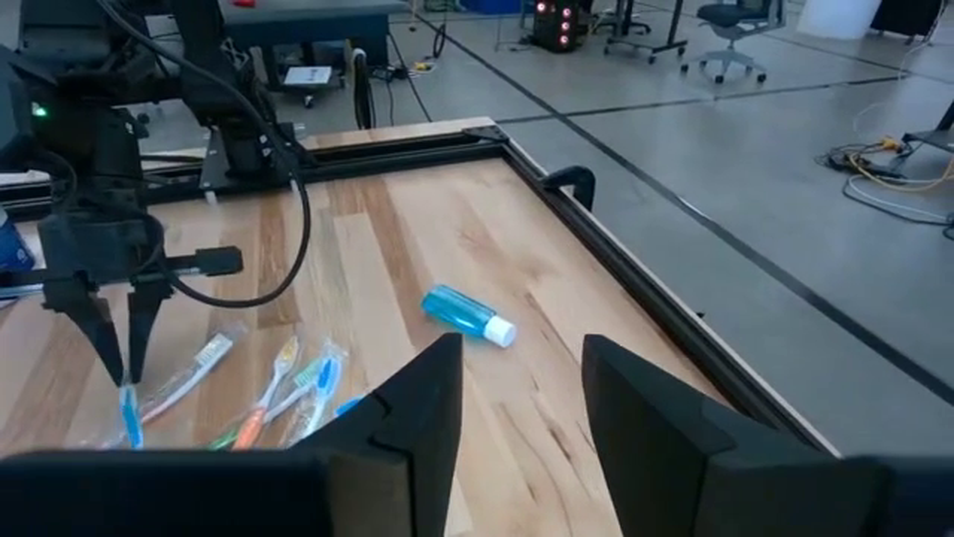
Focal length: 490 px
Taking horizontal pixel position as a number rising toward the right, does the white cap near 498,330 score higher than the toothbrush near 249,430? Answer in JSON.
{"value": "yes"}
To push the white cap near 498,330 toward the toothbrush near 249,430, which side of the white cap near 498,330 does my hand go on, left or right, from the camera's view? Answer in JSON.
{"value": "right"}
If pixels are streamed from the bottom row upward, does the white cap near 498,330 arrive before the toothbrush near 249,430? Answer in JSON.
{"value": "no"}
